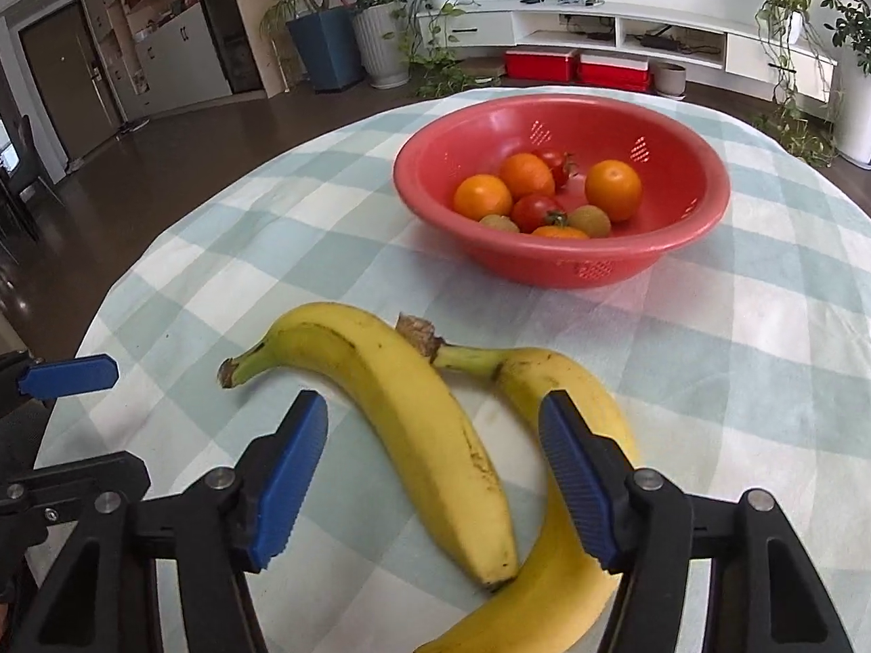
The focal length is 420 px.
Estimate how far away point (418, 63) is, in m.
2.112
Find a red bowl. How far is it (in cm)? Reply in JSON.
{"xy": [686, 183], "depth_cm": 20.9}
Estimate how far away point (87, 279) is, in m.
1.458
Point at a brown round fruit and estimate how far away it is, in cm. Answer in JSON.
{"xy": [588, 217], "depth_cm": 21.7}
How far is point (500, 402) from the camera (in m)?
0.174
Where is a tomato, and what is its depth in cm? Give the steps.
Position in the image: (536, 211)
Edge pixels: (511, 219), (559, 205)
Span in the image = sqrt((559 - 511)^2 + (219 - 205)^2) = 50 px
Real span: about 2.9 cm
Depth = focal length * real span / span in the image = 420 * 2.9 / 50 = 24.4 cm
